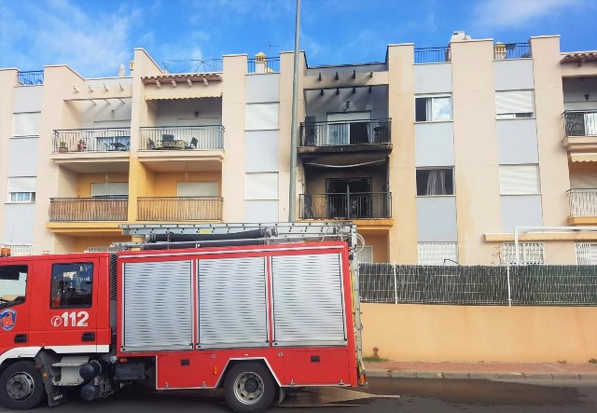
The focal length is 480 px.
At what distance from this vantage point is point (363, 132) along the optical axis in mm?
19766

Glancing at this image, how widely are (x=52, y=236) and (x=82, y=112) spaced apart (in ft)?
19.7

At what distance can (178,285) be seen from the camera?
24.6ft

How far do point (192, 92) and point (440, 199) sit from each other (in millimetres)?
11355

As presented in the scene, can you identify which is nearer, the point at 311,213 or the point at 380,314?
the point at 380,314

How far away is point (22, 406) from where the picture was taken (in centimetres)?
746

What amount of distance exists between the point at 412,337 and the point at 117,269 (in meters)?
7.66

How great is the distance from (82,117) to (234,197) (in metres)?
8.75

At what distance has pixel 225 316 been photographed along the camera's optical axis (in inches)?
289

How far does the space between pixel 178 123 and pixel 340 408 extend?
674 inches

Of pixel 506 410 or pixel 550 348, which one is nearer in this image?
pixel 506 410

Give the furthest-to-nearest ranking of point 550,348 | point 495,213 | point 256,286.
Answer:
1. point 495,213
2. point 550,348
3. point 256,286

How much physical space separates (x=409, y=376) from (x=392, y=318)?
1.78 m

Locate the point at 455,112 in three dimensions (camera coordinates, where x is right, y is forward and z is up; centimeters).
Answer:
(625, 1898, 374)

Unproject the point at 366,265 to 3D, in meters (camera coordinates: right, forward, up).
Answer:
(1.82, 12.86, -1.58)

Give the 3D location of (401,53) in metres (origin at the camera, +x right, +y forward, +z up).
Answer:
(4.22, 19.58, 6.27)

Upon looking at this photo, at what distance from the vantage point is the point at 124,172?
2186cm

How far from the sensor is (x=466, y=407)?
784 centimetres

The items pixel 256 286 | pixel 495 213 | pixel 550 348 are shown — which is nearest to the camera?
pixel 256 286

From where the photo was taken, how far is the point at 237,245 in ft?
25.6

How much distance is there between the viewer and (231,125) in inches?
802

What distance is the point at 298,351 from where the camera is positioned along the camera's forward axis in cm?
713
